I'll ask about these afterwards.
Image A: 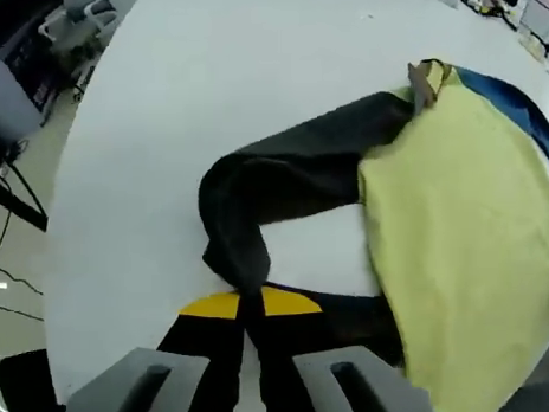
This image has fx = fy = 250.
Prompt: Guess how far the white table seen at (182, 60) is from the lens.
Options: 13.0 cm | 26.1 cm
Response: 26.1 cm

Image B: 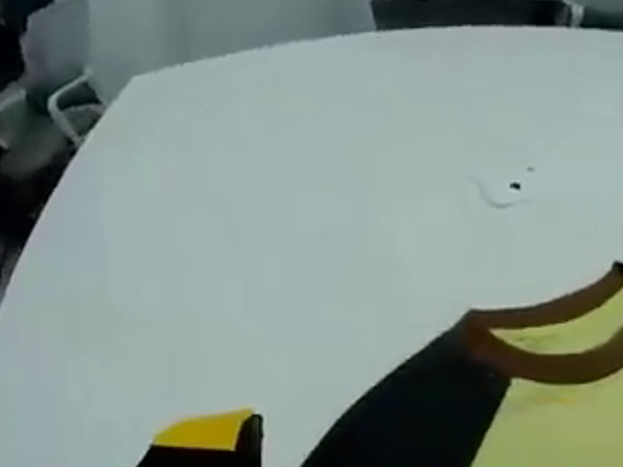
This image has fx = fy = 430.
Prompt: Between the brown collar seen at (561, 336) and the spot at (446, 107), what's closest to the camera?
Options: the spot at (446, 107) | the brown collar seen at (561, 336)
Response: the brown collar seen at (561, 336)

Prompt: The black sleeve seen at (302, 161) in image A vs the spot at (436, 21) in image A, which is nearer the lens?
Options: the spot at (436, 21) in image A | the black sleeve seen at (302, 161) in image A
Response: the black sleeve seen at (302, 161) in image A

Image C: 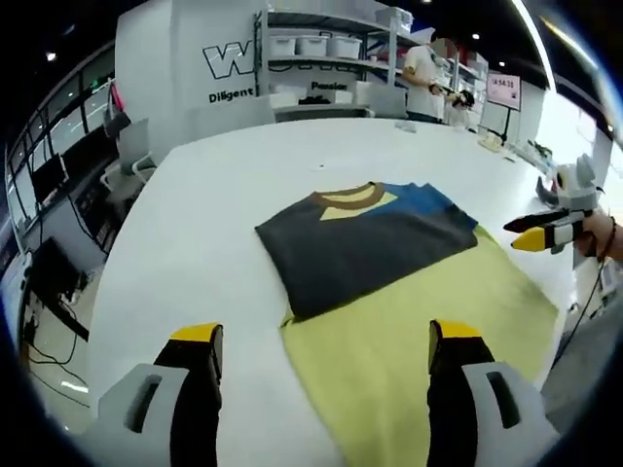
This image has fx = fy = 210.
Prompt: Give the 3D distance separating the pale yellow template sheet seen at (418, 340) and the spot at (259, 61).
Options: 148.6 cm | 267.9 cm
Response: 267.9 cm

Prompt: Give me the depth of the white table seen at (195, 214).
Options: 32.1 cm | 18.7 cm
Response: 32.1 cm

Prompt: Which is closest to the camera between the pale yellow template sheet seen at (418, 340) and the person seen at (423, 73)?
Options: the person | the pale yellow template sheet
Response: the pale yellow template sheet

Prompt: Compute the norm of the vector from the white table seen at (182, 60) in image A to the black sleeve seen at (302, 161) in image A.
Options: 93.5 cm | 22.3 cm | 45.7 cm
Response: 22.3 cm

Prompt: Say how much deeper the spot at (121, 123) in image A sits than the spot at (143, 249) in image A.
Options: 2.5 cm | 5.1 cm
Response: 5.1 cm

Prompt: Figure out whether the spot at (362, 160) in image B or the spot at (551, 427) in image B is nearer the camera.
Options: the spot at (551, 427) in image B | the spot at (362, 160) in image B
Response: the spot at (551, 427) in image B

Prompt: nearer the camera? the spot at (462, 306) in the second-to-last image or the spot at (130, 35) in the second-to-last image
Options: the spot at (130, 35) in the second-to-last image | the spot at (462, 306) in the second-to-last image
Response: the spot at (462, 306) in the second-to-last image

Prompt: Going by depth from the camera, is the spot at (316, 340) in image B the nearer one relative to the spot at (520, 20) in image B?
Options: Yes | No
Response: Yes

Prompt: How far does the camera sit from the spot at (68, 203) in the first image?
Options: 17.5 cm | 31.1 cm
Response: 17.5 cm

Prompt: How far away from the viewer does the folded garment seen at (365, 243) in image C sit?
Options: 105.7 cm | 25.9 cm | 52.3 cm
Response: 25.9 cm

